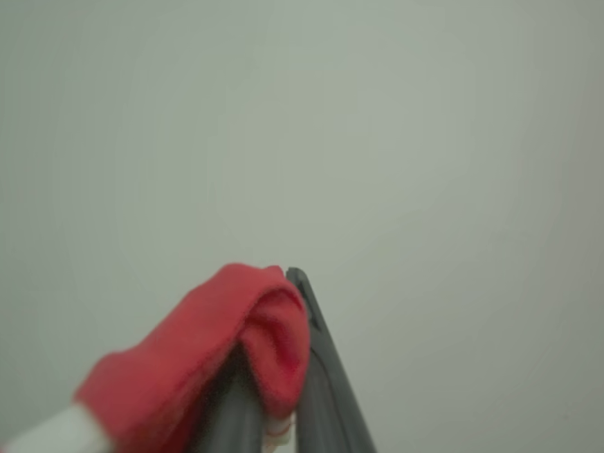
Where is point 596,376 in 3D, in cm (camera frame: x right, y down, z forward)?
(47.6, 24.1, 53.0)

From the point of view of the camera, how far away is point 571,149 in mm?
564

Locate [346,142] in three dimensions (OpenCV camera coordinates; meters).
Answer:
(0.070, -0.135, 0.570)

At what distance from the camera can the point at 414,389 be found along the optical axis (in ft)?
1.732

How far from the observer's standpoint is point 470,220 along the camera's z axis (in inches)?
22.00

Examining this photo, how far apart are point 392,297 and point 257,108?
0.377 metres

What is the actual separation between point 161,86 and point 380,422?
0.655 m

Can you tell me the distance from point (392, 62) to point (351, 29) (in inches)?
3.41

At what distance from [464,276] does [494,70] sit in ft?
1.123

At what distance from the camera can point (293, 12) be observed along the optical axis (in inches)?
23.09

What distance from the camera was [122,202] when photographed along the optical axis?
550 mm

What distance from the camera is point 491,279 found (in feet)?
1.799

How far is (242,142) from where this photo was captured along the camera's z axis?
1.861 ft

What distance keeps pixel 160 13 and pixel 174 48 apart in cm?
6.5

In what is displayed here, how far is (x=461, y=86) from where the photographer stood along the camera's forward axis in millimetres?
581

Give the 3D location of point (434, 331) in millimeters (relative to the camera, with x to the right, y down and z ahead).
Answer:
(210, 169, 540)

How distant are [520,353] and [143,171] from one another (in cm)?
68.0

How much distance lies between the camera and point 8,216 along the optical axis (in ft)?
1.766
